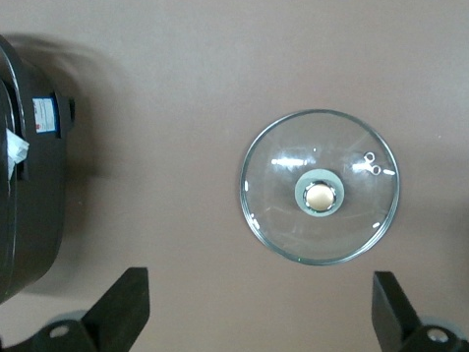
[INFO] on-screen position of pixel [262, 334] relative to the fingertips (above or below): below
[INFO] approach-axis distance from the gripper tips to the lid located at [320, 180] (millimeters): 369
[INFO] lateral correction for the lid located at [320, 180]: right
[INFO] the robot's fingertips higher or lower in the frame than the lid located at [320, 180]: lower
